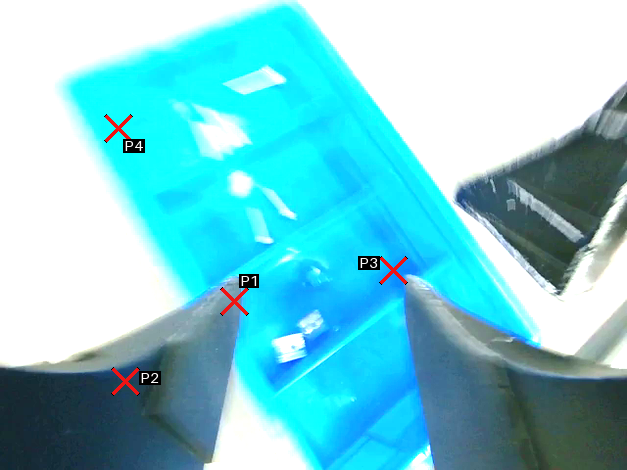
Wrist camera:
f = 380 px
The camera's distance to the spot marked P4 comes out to 318 mm.
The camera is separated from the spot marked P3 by 357 mm.
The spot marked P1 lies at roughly 137 mm from the camera.
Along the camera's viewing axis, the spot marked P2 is 62 mm out.
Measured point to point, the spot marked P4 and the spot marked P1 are 254 mm apart.
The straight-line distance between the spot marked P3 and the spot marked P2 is 312 mm.
